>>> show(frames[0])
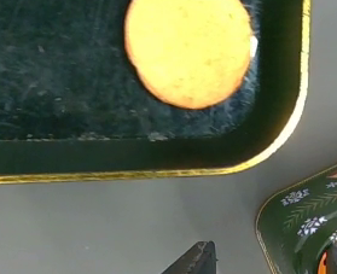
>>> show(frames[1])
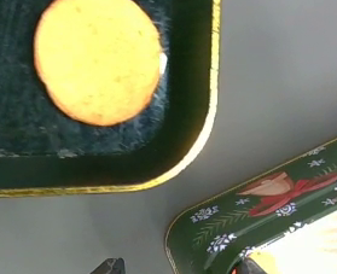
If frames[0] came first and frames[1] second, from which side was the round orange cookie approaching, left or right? right
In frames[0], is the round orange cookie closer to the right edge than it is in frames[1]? yes
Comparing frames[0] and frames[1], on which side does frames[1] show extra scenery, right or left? right
